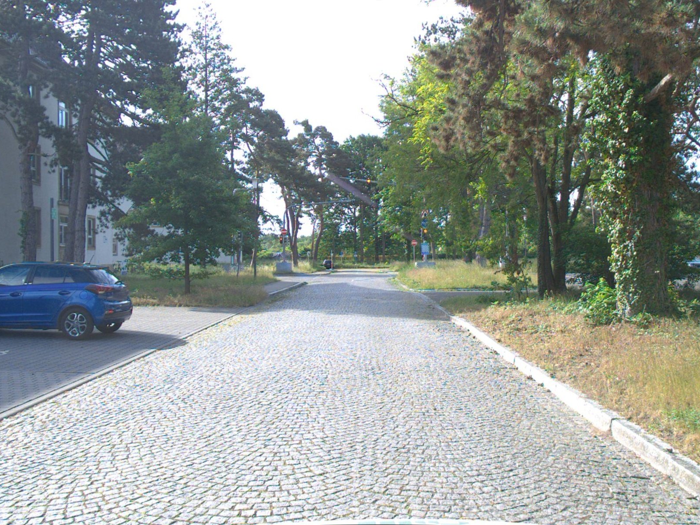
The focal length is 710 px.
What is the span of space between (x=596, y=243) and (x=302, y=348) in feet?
35.6

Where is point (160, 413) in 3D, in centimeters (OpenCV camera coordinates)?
(-199, 151, 752)

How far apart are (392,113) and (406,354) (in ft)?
46.1

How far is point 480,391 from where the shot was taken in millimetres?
8283

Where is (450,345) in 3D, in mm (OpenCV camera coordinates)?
(1824, 1434, 12771)

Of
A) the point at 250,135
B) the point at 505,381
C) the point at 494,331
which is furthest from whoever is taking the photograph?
the point at 250,135

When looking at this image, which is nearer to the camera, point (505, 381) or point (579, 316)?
point (505, 381)

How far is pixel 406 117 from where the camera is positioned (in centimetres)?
2075

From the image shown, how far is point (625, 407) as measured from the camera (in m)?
6.75

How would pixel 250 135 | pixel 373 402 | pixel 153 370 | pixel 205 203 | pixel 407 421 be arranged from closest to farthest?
1. pixel 407 421
2. pixel 373 402
3. pixel 153 370
4. pixel 205 203
5. pixel 250 135

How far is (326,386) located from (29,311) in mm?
8381

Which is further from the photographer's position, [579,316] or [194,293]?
[194,293]

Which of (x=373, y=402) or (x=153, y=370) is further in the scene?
(x=153, y=370)

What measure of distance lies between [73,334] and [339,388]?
7932 mm

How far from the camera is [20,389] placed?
9293 millimetres

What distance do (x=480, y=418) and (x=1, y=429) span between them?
470 centimetres

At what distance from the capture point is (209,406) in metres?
7.54

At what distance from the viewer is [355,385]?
8602 millimetres

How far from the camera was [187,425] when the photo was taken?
669 cm

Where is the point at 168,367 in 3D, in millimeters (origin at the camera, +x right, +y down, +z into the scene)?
(-2708, 1498, 10680)

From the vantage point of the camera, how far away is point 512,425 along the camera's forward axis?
6.61 metres

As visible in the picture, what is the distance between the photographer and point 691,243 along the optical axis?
19032 millimetres

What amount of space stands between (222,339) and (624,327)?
25.3 ft
